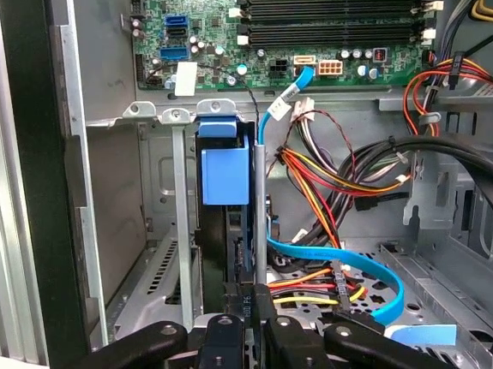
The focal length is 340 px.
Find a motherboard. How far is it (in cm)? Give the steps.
Position in the image: (253, 18)
Edge pixels: (132, 23), (434, 23)
Apparent size = 434 - 132 = 302 px
Physical size ≈ 23.1 cm
Depth = focal length × physical size / apparent size = 340 × 23.1 / 302 = 26.0 cm
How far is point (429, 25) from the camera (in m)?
0.252
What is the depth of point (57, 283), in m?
0.150
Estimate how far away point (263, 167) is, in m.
0.164
